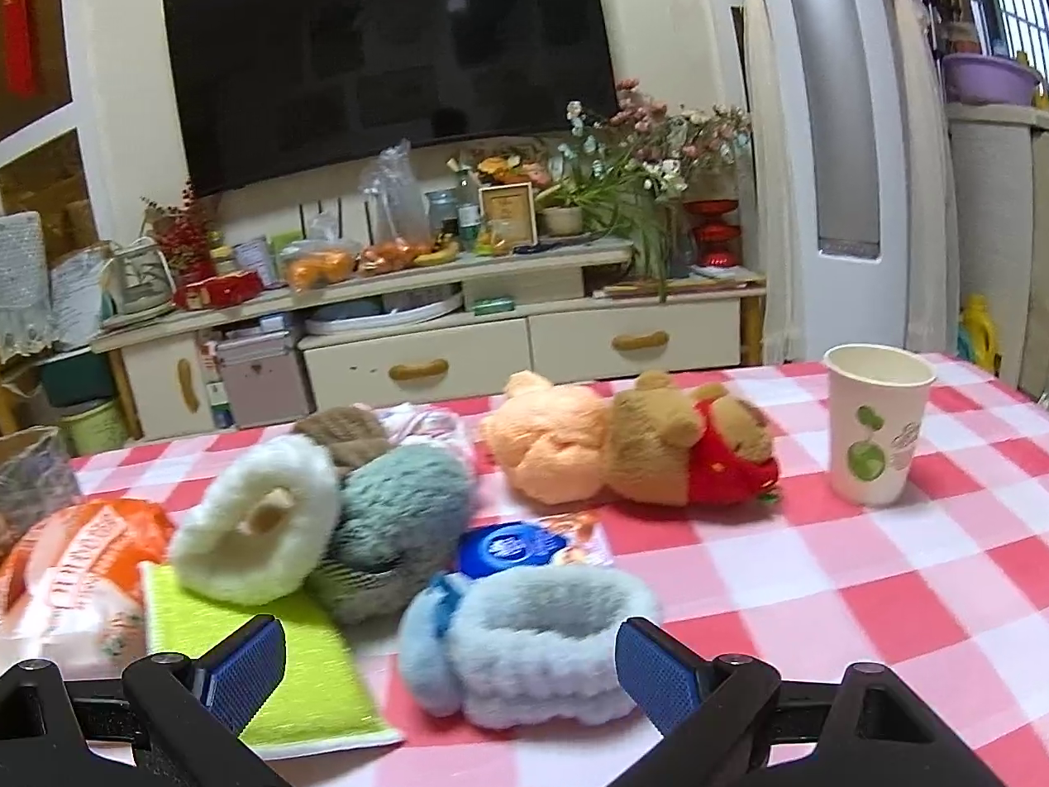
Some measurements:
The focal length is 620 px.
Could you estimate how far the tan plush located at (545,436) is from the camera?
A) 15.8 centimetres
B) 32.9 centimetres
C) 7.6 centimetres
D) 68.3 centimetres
B)
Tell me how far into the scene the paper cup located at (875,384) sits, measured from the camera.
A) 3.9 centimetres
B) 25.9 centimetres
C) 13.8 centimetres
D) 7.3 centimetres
B)
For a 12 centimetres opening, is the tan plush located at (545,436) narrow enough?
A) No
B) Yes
B)
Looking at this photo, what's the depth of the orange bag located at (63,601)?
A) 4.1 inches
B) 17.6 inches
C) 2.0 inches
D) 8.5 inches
D)
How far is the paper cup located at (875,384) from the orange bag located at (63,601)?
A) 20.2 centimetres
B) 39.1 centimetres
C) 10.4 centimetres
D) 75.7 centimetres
B)
